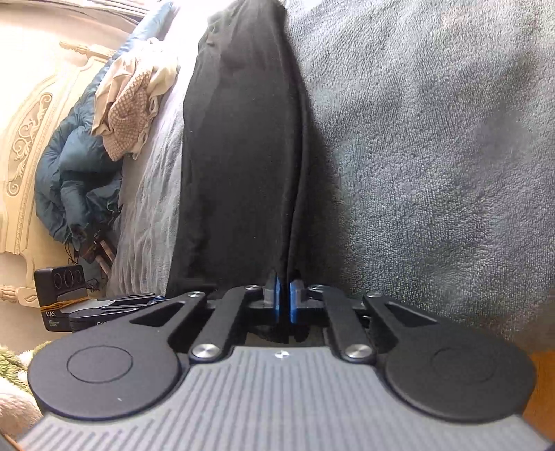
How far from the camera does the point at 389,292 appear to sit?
5.69 inches

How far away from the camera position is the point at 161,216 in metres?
0.43

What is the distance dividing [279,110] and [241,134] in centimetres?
4.7

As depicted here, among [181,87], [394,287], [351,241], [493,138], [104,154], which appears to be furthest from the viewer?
[104,154]

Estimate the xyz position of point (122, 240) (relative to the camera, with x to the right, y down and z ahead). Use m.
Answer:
(-0.484, 0.078, 0.683)

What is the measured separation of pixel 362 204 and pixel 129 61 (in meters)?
0.85

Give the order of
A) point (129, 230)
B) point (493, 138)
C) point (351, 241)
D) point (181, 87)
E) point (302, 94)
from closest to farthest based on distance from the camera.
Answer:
point (493, 138)
point (351, 241)
point (302, 94)
point (181, 87)
point (129, 230)

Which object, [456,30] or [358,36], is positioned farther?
[358,36]

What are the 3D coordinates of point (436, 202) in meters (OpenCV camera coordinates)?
(0.086, -0.007, 0.128)

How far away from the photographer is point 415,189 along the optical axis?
13.8 cm

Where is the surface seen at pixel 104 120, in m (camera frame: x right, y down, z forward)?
(-0.575, -0.308, 0.661)

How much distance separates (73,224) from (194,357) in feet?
3.60

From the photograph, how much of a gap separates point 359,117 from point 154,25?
148.8 cm

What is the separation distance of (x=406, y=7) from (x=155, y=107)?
676 mm

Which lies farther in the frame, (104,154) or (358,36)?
(104,154)

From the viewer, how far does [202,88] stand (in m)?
0.35

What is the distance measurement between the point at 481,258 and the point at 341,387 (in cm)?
10.8

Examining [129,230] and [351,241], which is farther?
[129,230]

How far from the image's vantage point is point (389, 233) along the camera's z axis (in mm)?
149

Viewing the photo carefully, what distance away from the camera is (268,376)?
51 millimetres

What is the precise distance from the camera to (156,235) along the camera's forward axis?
1.431 feet

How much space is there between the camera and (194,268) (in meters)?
0.26

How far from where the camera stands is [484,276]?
0.10 m
